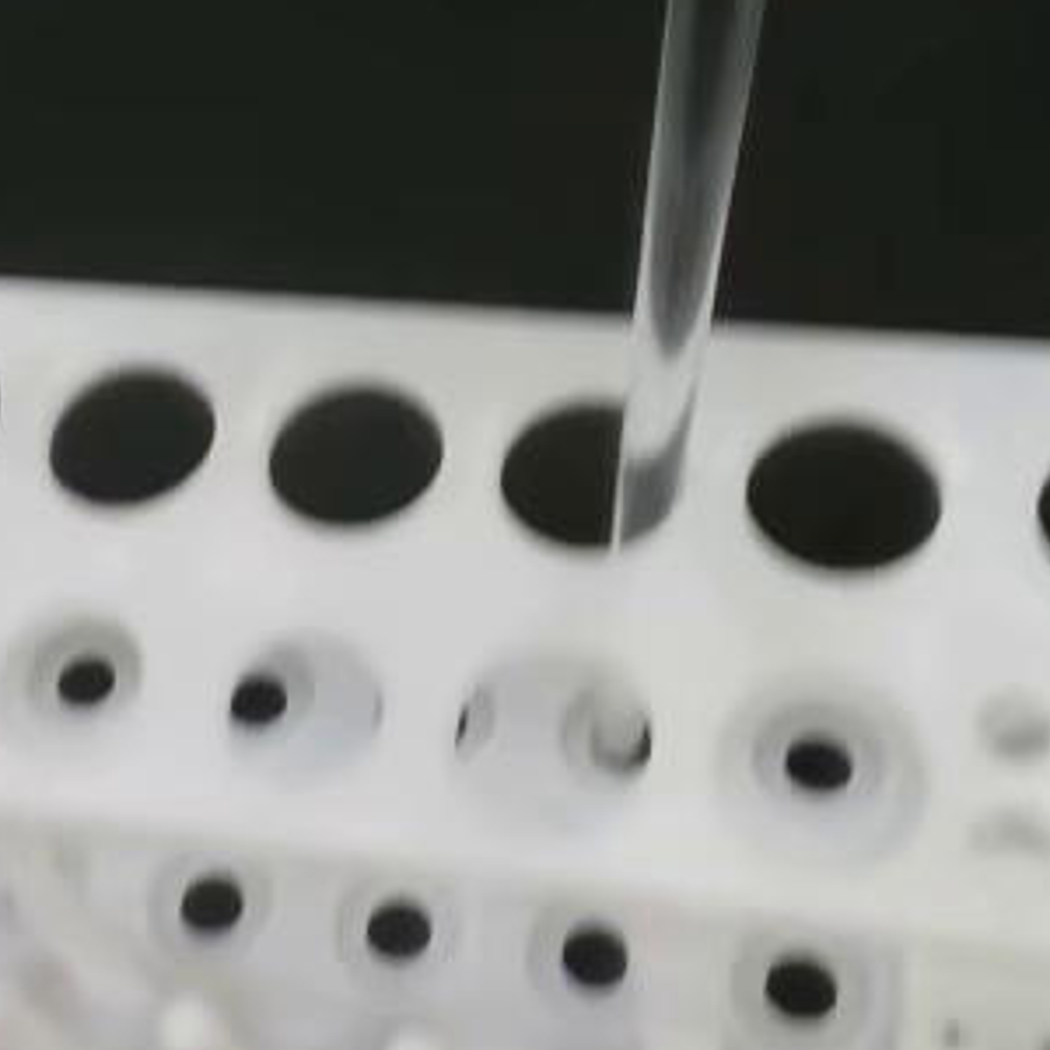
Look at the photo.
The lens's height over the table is 31 centimeters.
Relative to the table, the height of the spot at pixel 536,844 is 9 centimeters.
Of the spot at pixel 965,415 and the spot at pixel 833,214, the spot at pixel 833,214 is lower.
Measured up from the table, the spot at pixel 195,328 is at 9 centimeters.
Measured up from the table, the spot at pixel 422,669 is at 9 centimeters.
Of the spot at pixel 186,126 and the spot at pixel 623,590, the spot at pixel 186,126 is lower.
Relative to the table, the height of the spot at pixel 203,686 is 9 centimeters.
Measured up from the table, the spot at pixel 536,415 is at 9 centimeters.
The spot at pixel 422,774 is 9 centimeters above the table.
